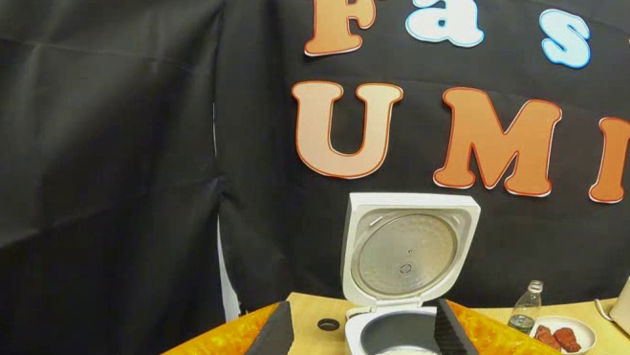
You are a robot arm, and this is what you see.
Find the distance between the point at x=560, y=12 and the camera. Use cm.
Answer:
60.7 cm from the camera.
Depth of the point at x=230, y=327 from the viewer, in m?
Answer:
It's roughly 0.117 m from the lens.
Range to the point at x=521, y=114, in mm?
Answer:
Maybe 695 mm.
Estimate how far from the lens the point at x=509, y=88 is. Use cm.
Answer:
It's roughly 70.6 cm from the lens.
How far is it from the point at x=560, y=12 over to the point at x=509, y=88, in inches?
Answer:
The distance is about 16.2 in.
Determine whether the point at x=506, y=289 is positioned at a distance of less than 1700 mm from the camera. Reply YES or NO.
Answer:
YES
